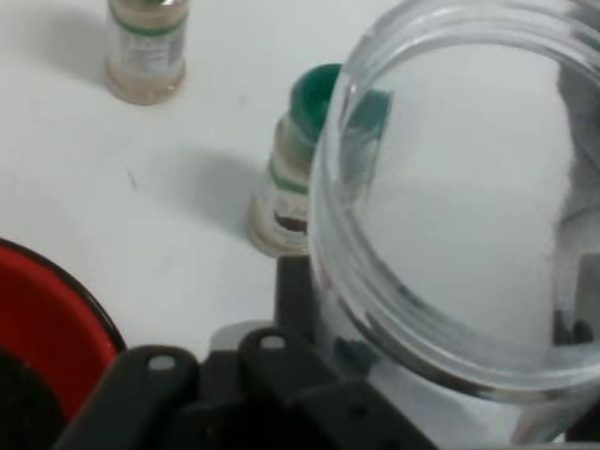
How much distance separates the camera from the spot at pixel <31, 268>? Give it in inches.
Roughly 13.2 inches.
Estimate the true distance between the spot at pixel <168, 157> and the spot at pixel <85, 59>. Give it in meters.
~0.066 meters
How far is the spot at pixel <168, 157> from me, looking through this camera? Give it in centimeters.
43.3 centimeters from the camera.
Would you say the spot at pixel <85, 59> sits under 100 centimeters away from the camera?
yes
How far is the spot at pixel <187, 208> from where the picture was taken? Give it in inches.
The camera is 16.7 inches from the spot at pixel <187, 208>.
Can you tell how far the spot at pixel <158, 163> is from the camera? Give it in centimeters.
The depth is 43.1 centimeters.
